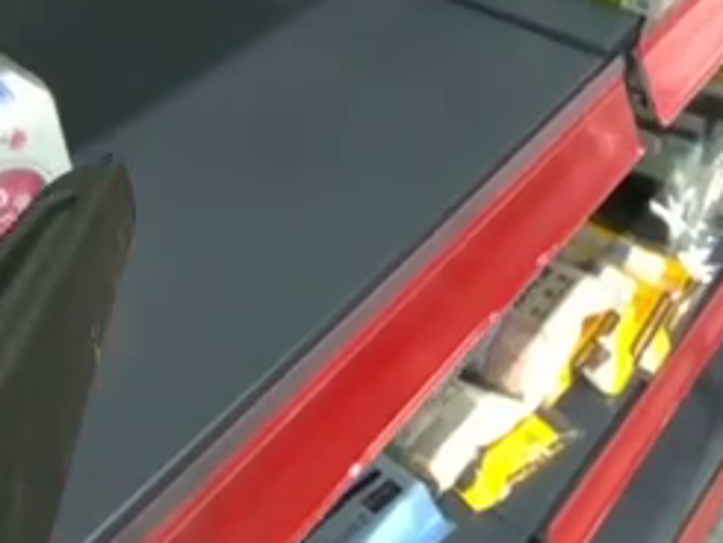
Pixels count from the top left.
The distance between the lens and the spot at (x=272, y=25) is 455 mm.
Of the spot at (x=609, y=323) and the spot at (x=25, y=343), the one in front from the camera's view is the spot at (x=25, y=343).
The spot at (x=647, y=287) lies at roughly 801 mm from the camera.
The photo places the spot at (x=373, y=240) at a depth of 339 mm.
